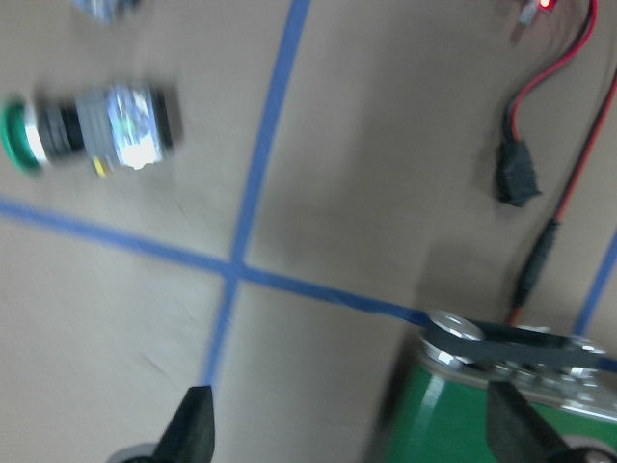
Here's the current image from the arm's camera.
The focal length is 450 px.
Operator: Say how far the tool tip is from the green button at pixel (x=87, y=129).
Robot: 18 cm
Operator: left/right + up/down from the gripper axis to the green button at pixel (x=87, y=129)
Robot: left 13 cm / up 10 cm
